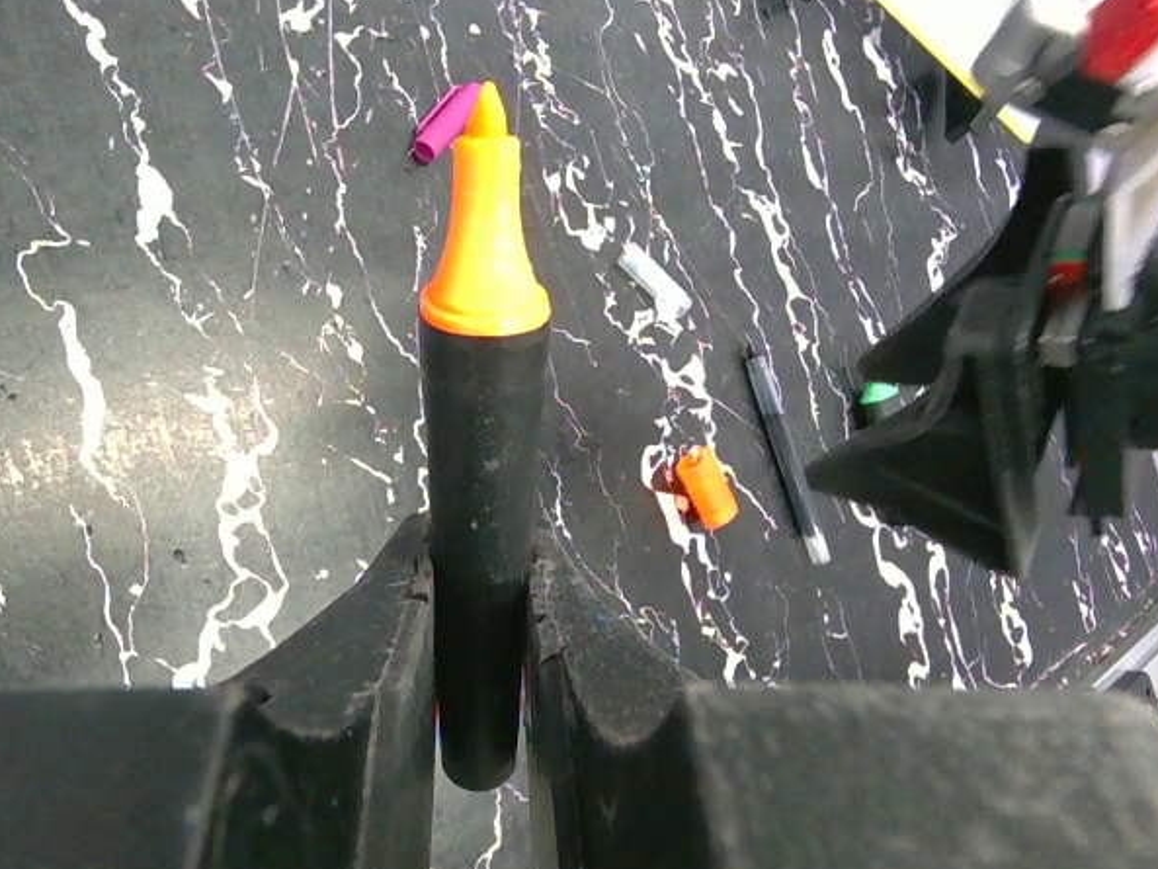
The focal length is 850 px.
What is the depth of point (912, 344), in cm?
31.7
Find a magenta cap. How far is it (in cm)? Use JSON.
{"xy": [438, 118], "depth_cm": 34.1}
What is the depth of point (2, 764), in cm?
3.2
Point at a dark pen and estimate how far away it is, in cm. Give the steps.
Location: (766, 389)
Edge pixels: (751, 345), (820, 563)
Size in pixels = √((820 - 751)² + (563 - 345)²) = 229 px
Physical size ≈ 11.6 cm
Depth = focal length · physical size / size in pixels = 850 · 11.6 / 229 = 43.1 cm
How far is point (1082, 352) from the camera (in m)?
0.208
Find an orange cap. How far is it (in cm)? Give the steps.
Location: (702, 477)
Edge pixels: (689, 452), (726, 521)
Size in pixels = √((726 - 689)² + (521 - 452)²) = 78 px
Physical size ≈ 3.6 cm
Depth = focal length · physical size / size in pixels = 850 · 3.6 / 78 = 39.2 cm
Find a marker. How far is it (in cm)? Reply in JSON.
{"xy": [483, 303], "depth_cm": 9.8}
